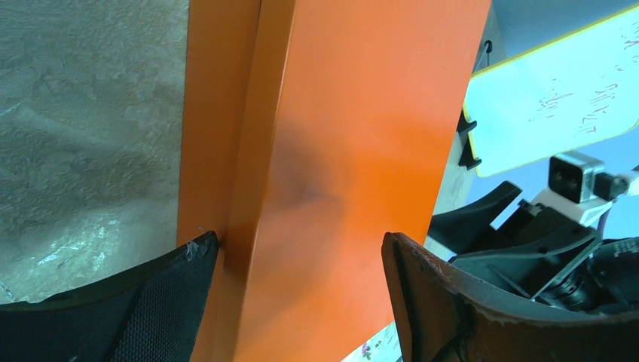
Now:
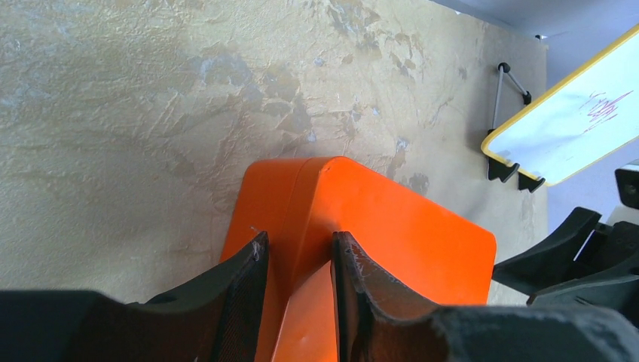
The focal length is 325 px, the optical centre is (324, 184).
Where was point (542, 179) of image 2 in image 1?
[480, 160]
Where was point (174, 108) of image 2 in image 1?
out of view
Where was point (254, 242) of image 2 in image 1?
on the gripper
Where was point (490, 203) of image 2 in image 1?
hidden
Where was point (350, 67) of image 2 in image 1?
out of view
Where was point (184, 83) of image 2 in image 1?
out of view
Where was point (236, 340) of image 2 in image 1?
on the gripper
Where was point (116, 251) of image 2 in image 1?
out of view
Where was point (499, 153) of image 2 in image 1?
[469, 101]
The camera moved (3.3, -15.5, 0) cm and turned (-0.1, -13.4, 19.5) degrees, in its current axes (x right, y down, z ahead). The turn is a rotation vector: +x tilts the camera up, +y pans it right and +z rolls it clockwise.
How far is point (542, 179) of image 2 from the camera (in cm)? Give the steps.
Same point in image 1: (480, 160)
Lens distortion: small
Corrected for the turn = (480, 160) rotated by (0.1, 13.4, -19.5) degrees = (565, 83)
Disparity in y = 83 - 179 = -96 px
Pixels from centre = 83 - 184 = -101 px
Depth = (focal length * move down - pixels from centre * move ahead) / disparity = (325 * (-15.5) - (-101) * 0) / (-96) = (-5037.5 - 0) / (-96) = -5037.5 / (-96) = 52.5 cm
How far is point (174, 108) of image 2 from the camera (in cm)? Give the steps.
Same point in image 1: out of view, so can't triangulate
Estimated depth: about 16.2 cm
